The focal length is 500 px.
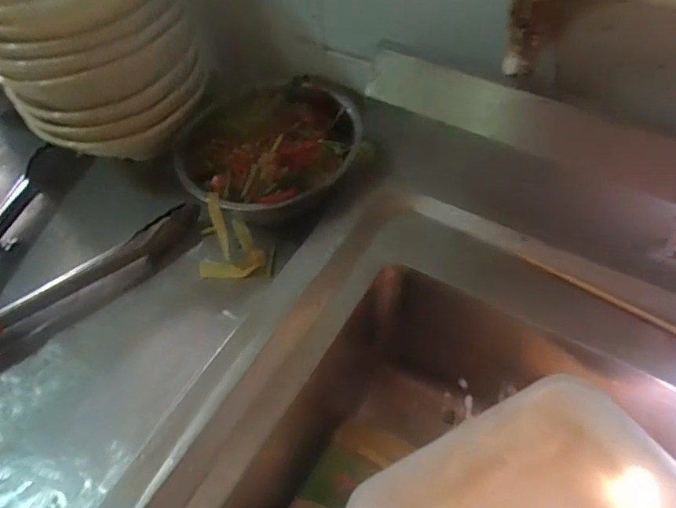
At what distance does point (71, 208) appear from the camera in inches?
23.37

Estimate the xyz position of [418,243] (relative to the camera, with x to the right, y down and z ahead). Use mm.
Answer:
(84, -11, 530)

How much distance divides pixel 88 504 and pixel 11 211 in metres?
0.341

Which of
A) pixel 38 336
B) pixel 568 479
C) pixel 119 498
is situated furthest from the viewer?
pixel 38 336

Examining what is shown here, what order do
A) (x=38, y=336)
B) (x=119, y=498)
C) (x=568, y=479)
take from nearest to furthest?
(x=119, y=498) → (x=568, y=479) → (x=38, y=336)

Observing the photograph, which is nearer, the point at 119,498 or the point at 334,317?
the point at 119,498

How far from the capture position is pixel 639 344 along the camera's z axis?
49.3 cm

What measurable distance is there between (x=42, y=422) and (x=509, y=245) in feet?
1.481

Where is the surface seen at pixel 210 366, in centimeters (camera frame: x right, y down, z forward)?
(-10.7, 9.4, 42.3)

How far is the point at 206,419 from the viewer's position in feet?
1.327

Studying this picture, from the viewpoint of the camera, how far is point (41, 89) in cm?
52.5

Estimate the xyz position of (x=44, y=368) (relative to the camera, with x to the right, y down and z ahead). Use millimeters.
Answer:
(-276, 107, 472)

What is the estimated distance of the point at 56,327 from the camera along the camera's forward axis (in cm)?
50.4

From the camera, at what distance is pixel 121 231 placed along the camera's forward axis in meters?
0.606

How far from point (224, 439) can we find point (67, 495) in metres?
0.130

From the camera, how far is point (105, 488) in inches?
15.08

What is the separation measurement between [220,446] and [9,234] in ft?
1.179

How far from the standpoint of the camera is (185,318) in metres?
0.491

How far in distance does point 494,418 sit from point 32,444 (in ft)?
1.325

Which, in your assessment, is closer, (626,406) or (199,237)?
(626,406)

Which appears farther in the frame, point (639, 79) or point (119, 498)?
point (639, 79)

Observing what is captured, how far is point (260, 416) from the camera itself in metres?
0.412

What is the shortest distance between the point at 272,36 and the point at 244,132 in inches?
5.23
